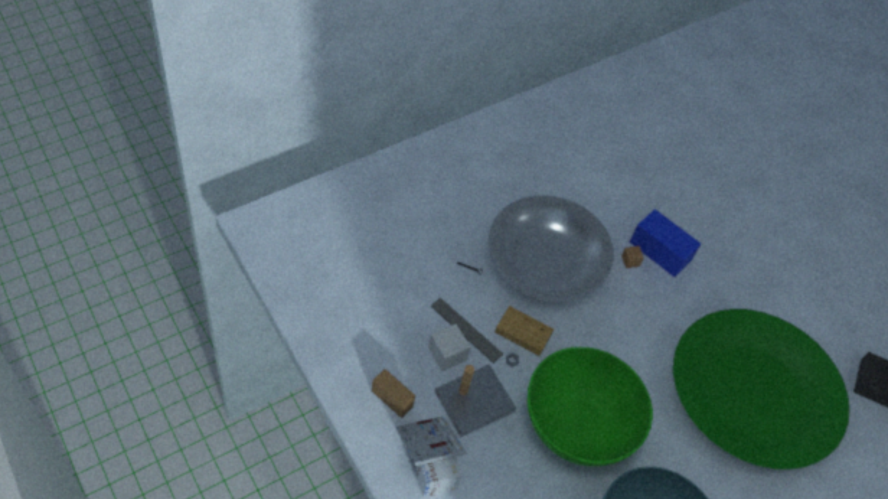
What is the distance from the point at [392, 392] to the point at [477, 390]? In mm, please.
114

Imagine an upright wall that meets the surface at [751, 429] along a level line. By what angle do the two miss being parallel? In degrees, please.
88

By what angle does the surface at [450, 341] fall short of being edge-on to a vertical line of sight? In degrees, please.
90

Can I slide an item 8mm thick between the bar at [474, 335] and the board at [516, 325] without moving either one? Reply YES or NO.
YES.

